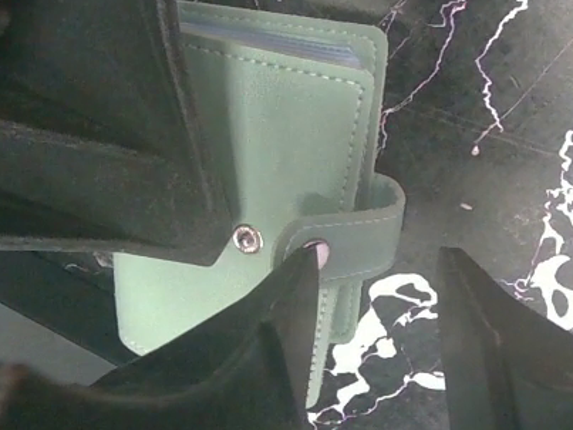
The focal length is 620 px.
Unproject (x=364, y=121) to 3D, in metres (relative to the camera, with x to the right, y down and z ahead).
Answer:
(0.019, -0.022, 0.146)

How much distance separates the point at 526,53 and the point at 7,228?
0.411 ft

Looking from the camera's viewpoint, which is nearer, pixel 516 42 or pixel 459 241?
pixel 516 42

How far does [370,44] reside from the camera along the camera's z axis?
162mm

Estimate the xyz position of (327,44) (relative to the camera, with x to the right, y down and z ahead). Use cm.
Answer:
(1.1, -4.5, 16.2)

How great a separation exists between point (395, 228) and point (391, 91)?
0.04m

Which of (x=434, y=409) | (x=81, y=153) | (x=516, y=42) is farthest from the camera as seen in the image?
(x=434, y=409)

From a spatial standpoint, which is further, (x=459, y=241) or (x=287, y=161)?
(x=459, y=241)

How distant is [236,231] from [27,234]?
0.181 ft

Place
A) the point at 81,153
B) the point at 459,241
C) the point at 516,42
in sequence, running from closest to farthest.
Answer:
the point at 81,153, the point at 516,42, the point at 459,241

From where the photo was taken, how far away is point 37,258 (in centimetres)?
23.1

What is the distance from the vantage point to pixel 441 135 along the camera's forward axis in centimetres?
16.9

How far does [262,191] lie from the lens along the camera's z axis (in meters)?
0.16

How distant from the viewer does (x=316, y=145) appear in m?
0.15

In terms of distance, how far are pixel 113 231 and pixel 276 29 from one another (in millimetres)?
68

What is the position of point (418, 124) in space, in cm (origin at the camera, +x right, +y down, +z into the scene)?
(3.7, -2.5, 17.0)

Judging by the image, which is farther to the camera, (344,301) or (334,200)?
(344,301)

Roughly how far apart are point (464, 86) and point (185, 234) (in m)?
0.08

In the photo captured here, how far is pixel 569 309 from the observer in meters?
0.18

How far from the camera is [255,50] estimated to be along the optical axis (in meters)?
0.14

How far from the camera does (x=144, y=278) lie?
0.19 m

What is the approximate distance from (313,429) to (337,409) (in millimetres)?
15

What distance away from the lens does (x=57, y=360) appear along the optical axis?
0.22 m
